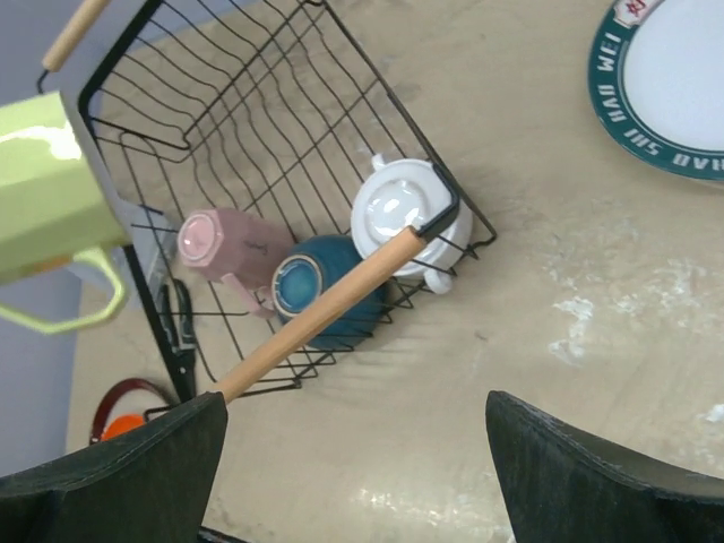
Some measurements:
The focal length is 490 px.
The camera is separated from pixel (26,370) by 29.7 inches.
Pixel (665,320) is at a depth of 15.4 inches.
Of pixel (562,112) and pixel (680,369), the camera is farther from pixel (562,112).
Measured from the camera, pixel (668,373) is 15.2 inches away.
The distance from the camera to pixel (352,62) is 23.0 inches.
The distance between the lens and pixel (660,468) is 3.3 inches.
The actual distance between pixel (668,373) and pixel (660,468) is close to 14.3 inches.
